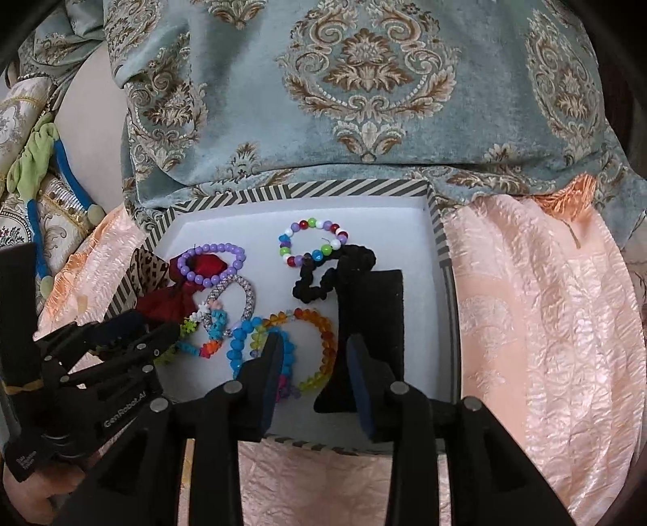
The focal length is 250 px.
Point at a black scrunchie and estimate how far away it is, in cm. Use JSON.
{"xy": [356, 260], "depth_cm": 18.3}
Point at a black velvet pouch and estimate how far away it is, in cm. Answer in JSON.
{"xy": [371, 304], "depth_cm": 15.7}
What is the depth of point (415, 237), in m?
0.22
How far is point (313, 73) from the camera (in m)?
0.22
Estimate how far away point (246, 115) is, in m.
0.28
